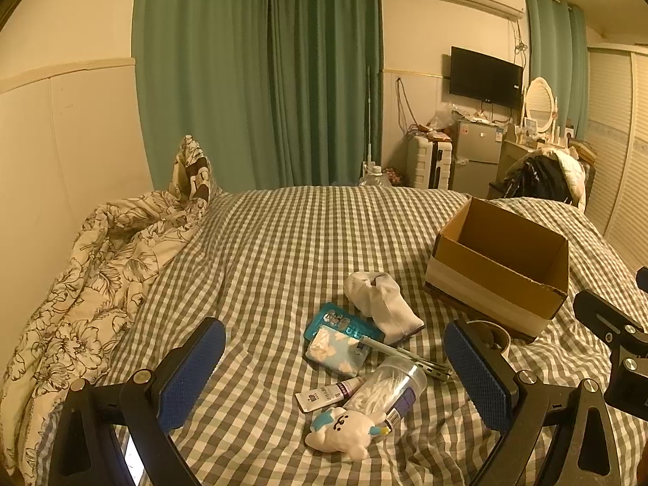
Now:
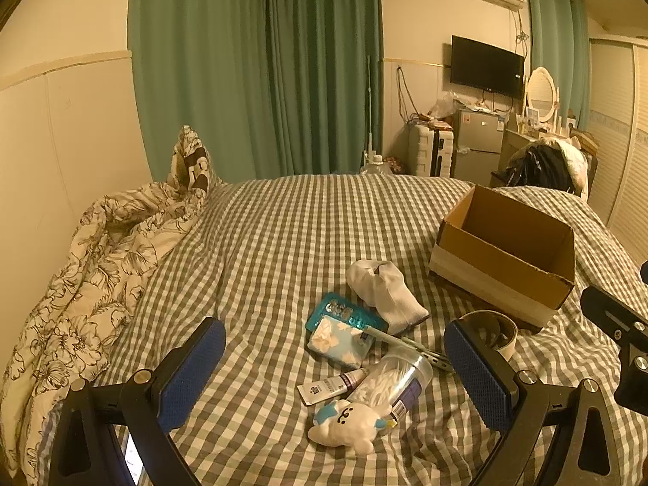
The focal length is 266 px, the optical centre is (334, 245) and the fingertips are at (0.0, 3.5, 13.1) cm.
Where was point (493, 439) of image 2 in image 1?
[486, 444]
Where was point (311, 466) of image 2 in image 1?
[308, 469]
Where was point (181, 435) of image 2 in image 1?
[183, 438]
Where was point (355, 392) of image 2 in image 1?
[351, 400]
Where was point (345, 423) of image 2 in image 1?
[341, 430]
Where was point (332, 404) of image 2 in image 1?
[329, 411]
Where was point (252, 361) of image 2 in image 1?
[251, 369]
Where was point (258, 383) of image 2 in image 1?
[258, 391]
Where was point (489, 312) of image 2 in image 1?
[484, 323]
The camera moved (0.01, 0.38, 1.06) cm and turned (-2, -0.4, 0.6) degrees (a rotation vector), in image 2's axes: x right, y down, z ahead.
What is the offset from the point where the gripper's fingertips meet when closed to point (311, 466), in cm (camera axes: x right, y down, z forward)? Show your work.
Match in image 1: (308, 469)
Lens distortion: too large to triangulate
Estimated depth ≈ 15.7 cm
Right of the camera ≈ -1.8 cm
Down from the camera ≈ 17.7 cm
Offset = (right, down, depth) - fingertips = (-1.8, 17.7, 15.7) - (0.0, 3.5, 13.1) = (-1.8, 14.2, 2.6) cm
Between the fingers? no
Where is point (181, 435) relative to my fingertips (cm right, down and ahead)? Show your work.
Match in image 1: (183, 438)
Lens distortion: significant, but it mostly cancels in the depth
Corrected for the turn = (183, 438) rotated by (2, 0.4, -0.6) degrees = (191, 425)
Shift in x = 191 - 181 = 10 px
Pixels from centre = 191 - 334 = -143 px
Depth = (focal length * move right - pixels from centre * move ahead) / shift = (266 * 0.01 - (-143) * 1.06) / 10 = (2.66 - (-151.58)) / 10 = 154.24 / 10 = 15.4 cm
Right of the camera ≈ -12.9 cm
Down from the camera ≈ 16.2 cm
Offset = (right, down, depth) - fingertips = (-12.9, 16.2, 15.4) - (0.0, 3.5, 13.1) = (-12.9, 12.7, 2.3) cm
Between the fingers? no
